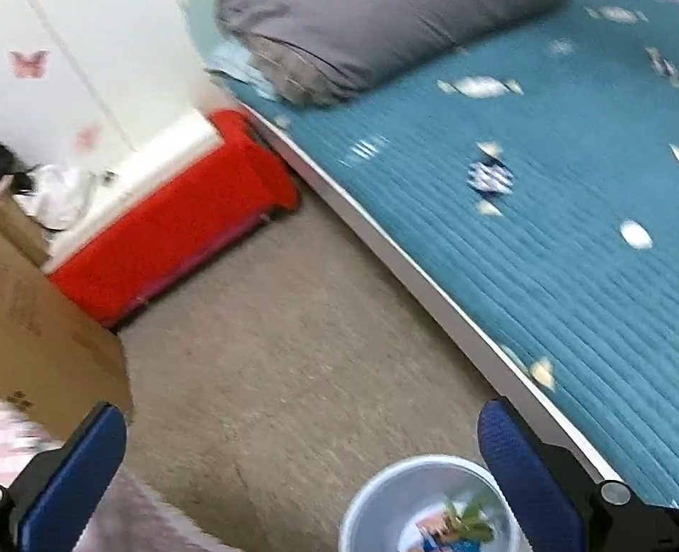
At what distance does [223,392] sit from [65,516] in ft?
3.560

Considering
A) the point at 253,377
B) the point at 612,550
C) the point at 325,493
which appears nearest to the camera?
the point at 612,550

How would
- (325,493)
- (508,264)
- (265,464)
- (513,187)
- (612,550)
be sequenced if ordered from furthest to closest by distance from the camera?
(265,464), (325,493), (513,187), (508,264), (612,550)

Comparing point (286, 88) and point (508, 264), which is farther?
point (286, 88)

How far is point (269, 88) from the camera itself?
1.097 m

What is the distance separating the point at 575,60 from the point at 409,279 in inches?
24.52

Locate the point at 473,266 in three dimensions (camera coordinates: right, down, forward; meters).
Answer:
(0.175, -0.013, 0.557)

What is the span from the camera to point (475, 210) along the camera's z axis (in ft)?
2.009

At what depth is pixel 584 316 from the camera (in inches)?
17.75

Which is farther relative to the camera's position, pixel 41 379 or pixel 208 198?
pixel 208 198

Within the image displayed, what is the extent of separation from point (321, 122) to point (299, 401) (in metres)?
0.639

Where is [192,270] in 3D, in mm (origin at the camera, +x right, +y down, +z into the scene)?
(-501, -19, 1447)

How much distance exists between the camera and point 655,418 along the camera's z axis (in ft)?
1.137

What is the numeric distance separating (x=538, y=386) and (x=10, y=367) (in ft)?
3.634

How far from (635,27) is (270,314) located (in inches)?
50.11

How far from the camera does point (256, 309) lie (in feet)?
4.069

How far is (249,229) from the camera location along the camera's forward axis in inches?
57.75

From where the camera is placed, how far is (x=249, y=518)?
85.2cm

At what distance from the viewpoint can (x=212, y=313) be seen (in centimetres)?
129.2

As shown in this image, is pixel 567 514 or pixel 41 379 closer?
pixel 567 514

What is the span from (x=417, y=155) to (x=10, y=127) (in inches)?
51.12

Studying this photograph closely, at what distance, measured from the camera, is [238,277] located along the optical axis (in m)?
1.351

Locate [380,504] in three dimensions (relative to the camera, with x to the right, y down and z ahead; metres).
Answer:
(0.069, 0.353, 0.615)
